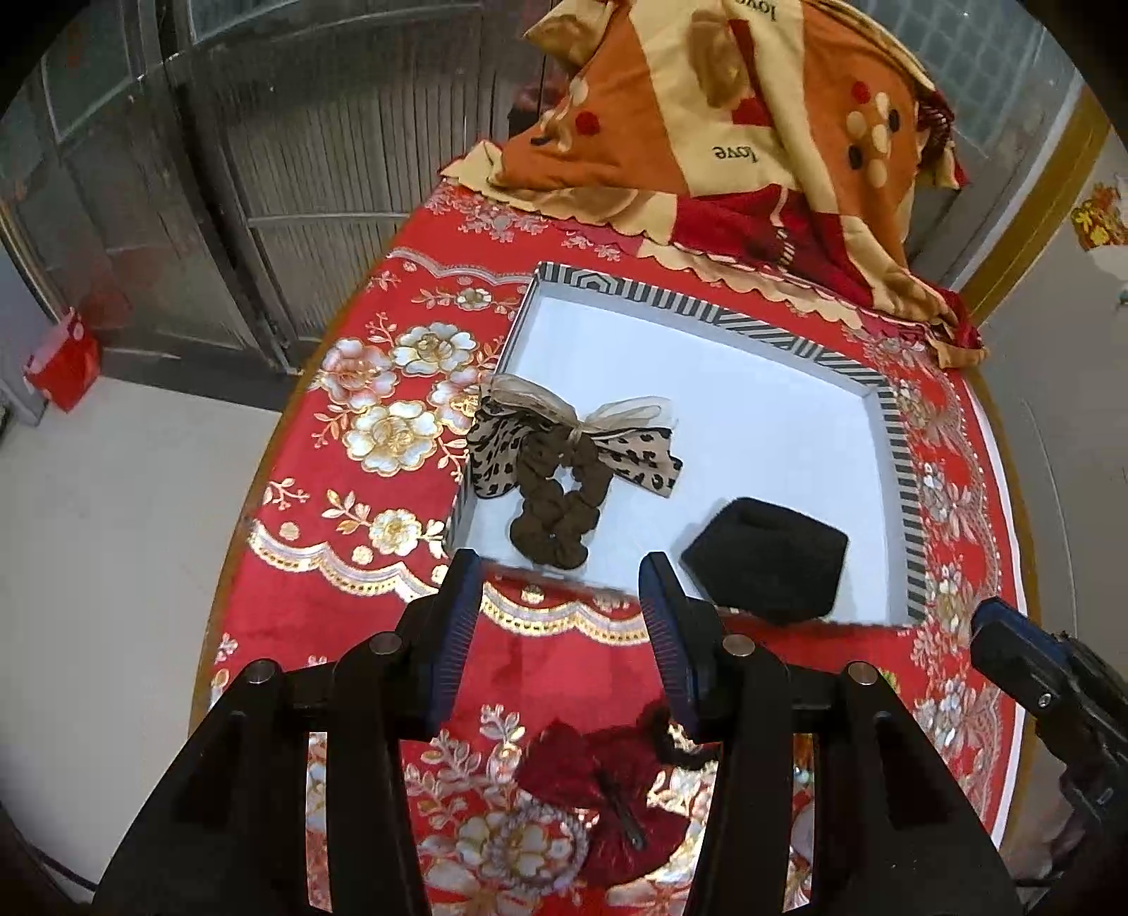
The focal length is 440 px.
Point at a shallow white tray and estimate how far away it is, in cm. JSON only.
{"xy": [777, 418], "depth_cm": 31.4}
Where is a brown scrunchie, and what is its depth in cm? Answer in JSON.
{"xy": [550, 526], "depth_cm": 23.4}
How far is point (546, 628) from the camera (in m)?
0.230
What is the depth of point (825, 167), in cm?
35.7
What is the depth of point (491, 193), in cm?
41.0
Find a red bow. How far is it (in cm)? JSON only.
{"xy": [605, 771], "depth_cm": 18.3}
